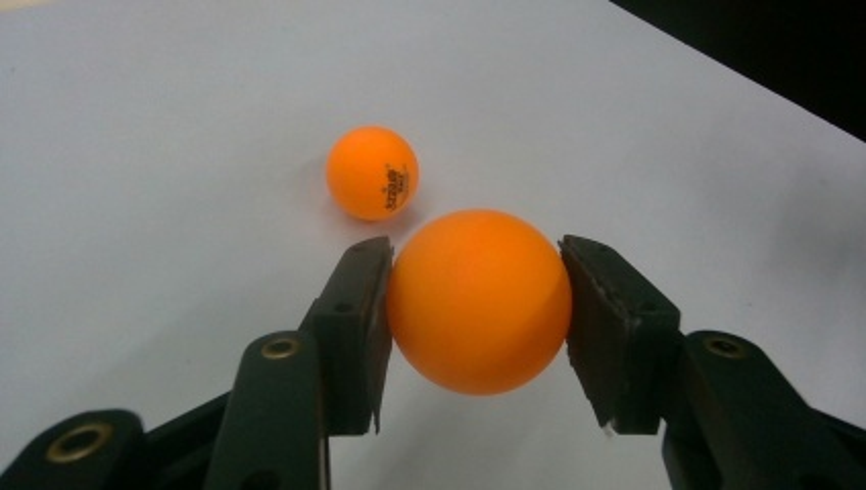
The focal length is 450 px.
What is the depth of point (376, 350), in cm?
7.9
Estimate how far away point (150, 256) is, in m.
0.17
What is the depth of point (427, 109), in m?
0.26
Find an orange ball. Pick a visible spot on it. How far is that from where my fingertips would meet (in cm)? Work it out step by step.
Where the fingertips would meet: at (470, 274), depth ≈ 11.4 cm
Orange ball: at (480, 301), depth ≈ 7.1 cm
Forward = object depth − fingertip depth = 7.1 − 11.4 = -4.3 cm
Right of the fingertips ≈ -0.2 cm
Down from the fingertips ≈ 0.1 cm
Total distance = √(forward² + right² + down²) = √((-4.3)² + (-0.2)² + 0.1²) = 4.3 cm
